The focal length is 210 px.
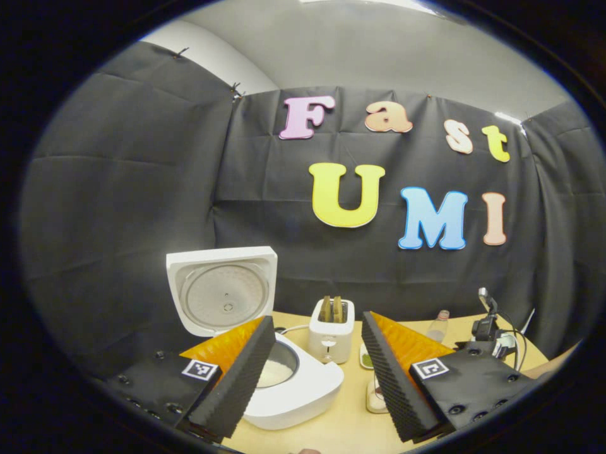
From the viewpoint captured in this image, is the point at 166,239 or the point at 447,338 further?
the point at 166,239

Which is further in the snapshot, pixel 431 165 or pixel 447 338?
pixel 431 165

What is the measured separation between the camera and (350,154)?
37.09 inches

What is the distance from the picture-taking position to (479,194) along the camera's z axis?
753 millimetres

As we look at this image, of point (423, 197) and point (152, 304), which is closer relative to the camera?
point (152, 304)

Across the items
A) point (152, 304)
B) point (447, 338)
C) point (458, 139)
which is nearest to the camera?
point (447, 338)

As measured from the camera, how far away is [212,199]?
1.039m

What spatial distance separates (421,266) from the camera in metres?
0.847

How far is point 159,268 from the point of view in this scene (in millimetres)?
717

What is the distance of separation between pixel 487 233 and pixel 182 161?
162.0cm

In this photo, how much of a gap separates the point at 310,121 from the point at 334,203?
22.05 inches

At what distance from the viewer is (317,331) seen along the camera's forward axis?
1.726ft

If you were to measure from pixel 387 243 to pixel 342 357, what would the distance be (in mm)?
626

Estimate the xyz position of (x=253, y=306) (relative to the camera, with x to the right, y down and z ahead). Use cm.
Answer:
(-13.6, 24.0, 49.3)

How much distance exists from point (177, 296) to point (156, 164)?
69.6cm

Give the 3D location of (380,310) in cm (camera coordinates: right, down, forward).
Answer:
(39.8, 49.6, 91.3)

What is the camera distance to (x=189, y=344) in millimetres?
777

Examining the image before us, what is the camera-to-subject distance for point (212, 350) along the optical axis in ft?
0.288

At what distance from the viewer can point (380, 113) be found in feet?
2.947

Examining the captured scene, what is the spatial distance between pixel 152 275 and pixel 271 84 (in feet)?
10.160

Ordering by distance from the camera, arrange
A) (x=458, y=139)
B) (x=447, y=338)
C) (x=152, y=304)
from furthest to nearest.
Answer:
(x=458, y=139) → (x=152, y=304) → (x=447, y=338)

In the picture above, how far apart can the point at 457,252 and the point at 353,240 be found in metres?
0.557

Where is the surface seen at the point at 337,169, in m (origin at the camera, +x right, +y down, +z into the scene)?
(0.168, -0.322, 0.953)
